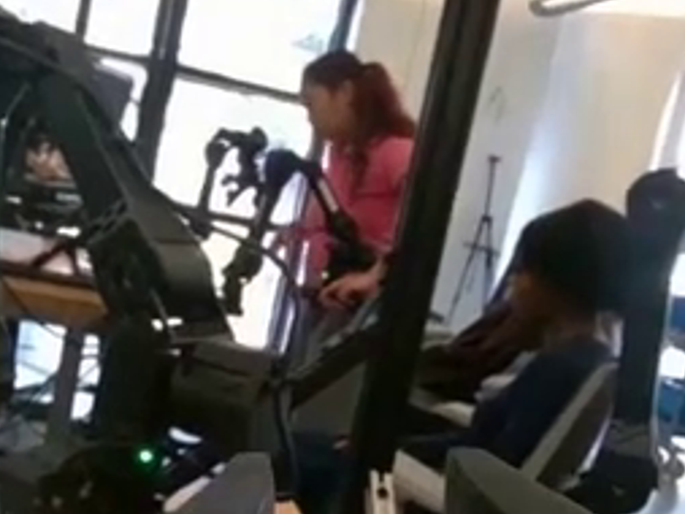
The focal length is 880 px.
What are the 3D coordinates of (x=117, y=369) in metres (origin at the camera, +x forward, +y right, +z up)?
(0.566, -0.149, -0.074)

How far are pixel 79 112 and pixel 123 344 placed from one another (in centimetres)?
16.6

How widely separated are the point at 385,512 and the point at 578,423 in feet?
3.21

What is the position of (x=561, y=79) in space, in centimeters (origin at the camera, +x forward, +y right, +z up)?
(443.7, 105.1, 84.8)

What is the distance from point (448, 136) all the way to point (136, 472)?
368 mm

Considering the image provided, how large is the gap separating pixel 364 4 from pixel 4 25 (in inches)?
141.57

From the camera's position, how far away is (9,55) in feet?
2.03

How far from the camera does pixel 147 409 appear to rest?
1.845 ft

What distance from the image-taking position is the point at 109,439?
0.56m

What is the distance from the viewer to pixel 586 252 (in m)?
1.84

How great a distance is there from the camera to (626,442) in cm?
86.5

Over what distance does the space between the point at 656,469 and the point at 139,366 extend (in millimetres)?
547

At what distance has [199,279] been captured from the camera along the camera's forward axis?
1.924 ft

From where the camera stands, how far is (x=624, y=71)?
4344 millimetres

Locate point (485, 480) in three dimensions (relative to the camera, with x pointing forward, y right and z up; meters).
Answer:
(0.095, 0.016, -0.025)

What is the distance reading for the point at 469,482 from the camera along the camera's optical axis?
95mm

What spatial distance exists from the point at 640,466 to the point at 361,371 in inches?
11.74

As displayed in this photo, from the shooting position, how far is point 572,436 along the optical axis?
5.418 ft
